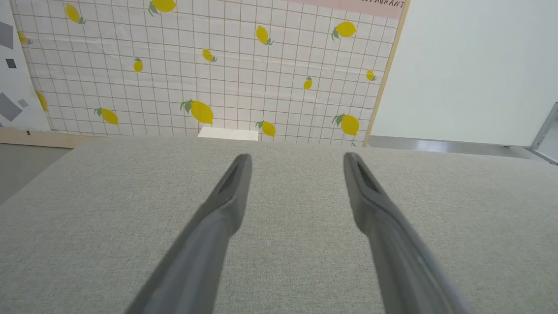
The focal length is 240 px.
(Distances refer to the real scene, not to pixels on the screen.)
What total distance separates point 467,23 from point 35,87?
5.573ft

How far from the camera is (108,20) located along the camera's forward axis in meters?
0.73

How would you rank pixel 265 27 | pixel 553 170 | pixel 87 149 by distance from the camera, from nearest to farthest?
pixel 87 149 < pixel 553 170 < pixel 265 27

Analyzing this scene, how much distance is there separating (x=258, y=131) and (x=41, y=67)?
772 millimetres

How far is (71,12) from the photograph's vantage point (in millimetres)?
709

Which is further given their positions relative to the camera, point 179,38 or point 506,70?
point 506,70

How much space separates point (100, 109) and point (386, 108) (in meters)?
1.21

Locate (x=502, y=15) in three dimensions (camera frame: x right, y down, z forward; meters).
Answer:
(0.965, -0.611, 0.930)

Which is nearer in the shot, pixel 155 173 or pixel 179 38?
pixel 155 173

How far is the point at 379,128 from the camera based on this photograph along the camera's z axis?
1.19 metres

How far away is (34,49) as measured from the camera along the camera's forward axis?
0.76 metres

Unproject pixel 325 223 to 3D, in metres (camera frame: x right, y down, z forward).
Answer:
(0.053, 0.076, 0.278)

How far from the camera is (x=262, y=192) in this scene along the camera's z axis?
315 millimetres

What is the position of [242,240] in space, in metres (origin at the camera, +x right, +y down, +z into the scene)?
(-0.037, 0.085, 0.250)

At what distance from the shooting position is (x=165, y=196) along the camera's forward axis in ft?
0.97

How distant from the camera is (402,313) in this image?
0.205ft

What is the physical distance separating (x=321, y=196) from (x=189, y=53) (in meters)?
0.72

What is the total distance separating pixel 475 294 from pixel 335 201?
0.16 metres

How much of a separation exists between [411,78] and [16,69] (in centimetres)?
152.7

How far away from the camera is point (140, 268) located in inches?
8.57

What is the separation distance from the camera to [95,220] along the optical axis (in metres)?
0.26

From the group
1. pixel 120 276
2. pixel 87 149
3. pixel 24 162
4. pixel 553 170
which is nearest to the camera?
pixel 120 276

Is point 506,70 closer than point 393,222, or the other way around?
point 393,222
